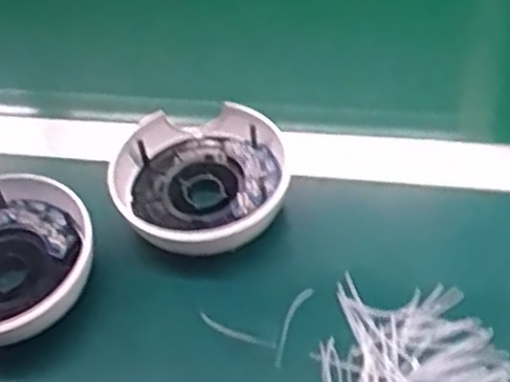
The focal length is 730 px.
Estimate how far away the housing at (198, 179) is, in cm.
48.7
